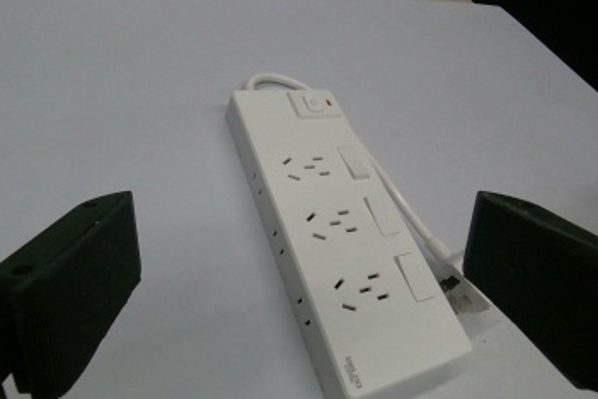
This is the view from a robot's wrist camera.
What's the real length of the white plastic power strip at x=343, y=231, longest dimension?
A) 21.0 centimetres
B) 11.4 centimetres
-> A)
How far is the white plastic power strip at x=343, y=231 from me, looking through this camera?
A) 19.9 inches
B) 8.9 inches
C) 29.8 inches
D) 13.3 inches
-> B)
